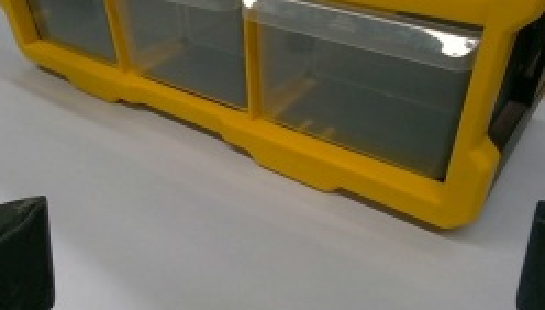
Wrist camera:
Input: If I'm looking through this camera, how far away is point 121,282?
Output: 22.7 cm
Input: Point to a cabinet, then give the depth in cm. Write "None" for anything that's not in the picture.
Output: 299,53, 25.9 cm
